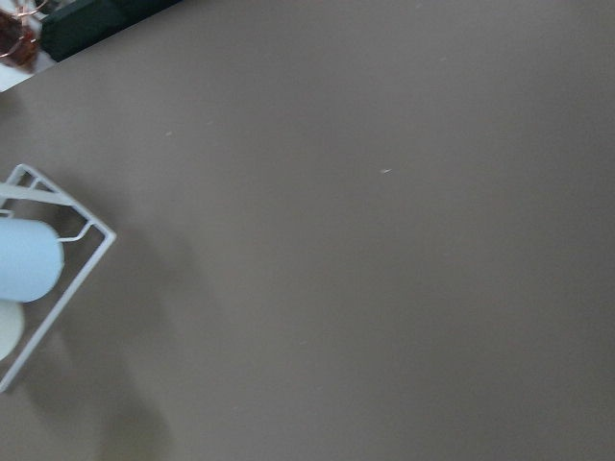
(1) Depth of the spot at pixel column 56, row 229 from the viewer?
A) 19.3 inches
B) 29.2 inches
C) 67.0 inches
D) 44.2 inches
Solution: A
(2) Tell me the distance from the camera to the spot at pixel column 82, row 55.
A) 4.5 inches
B) 19.7 inches
C) 2.1 inches
D) 9.4 inches
Solution: B
(3) I want to know how far the spot at pixel column 121, row 336 is from the camera.
A) 8.7 inches
B) 87.4 inches
C) 18.7 inches
D) 40.5 inches
Solution: C
(4) What's the range from the camera to the spot at pixel column 349, row 157?
A) 11.9 inches
B) 27.1 inches
C) 7.9 inches
D) 18.0 inches
Solution: D
(5) I want to know how far the spot at pixel column 555, row 139 is from the camera.
A) 8.1 inches
B) 17.1 inches
C) 36.3 inches
Solution: B
